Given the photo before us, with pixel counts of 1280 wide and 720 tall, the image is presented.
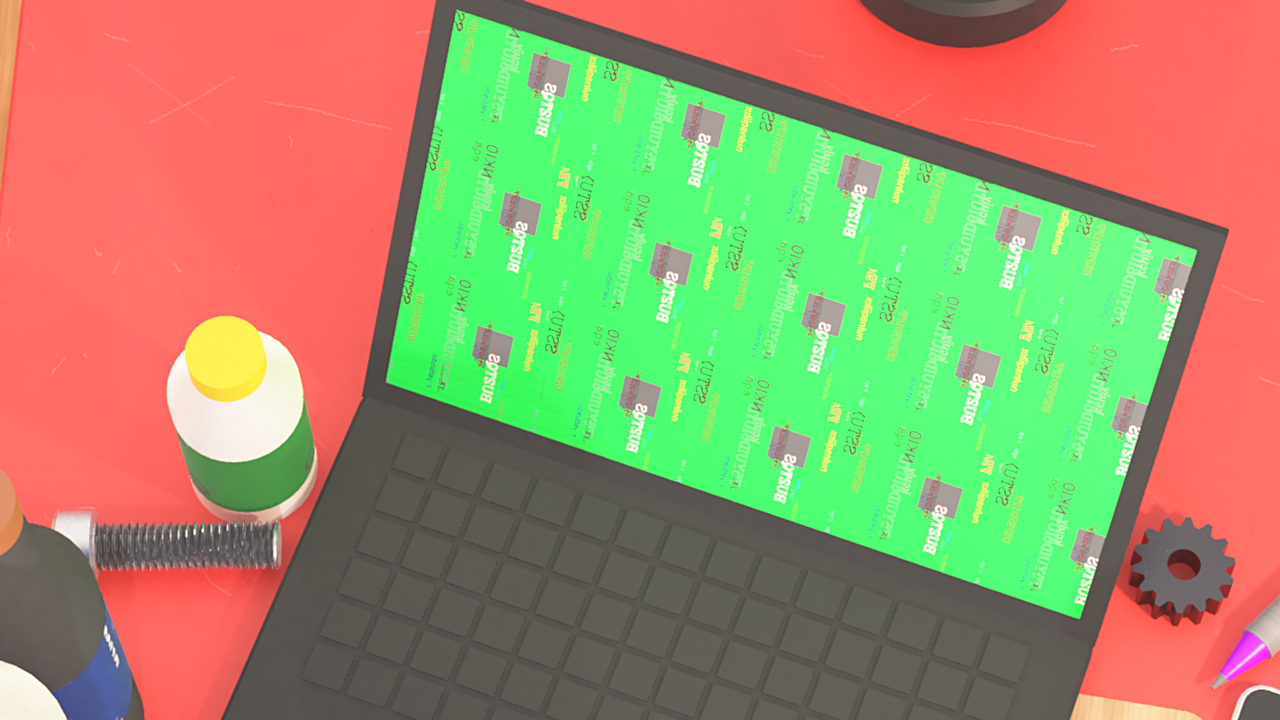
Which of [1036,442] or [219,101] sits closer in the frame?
[1036,442]

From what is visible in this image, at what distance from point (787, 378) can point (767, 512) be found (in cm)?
6.3

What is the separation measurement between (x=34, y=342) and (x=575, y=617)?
257 mm

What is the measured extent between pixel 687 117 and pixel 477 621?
22.1cm

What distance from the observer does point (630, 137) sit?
148.4 cm

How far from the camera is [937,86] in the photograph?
1649mm

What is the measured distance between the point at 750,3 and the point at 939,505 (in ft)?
0.86

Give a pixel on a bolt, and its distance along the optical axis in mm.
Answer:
[170, 543], 1542 mm

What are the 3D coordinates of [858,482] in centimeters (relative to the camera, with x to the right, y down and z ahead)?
(8.5, 4.8, 152.8)

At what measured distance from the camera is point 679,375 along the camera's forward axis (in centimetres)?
152.9

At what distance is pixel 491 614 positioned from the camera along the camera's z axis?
153.8 centimetres

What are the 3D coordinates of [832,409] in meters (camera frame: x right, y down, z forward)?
(0.075, 0.019, 1.515)

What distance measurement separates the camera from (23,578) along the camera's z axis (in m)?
1.36

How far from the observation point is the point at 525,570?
5.072ft

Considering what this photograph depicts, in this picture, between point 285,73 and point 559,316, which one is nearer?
point 559,316

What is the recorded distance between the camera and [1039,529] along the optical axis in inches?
59.58

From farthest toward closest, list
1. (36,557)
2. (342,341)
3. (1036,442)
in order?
(342,341)
(1036,442)
(36,557)

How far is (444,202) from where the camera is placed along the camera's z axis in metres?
1.52
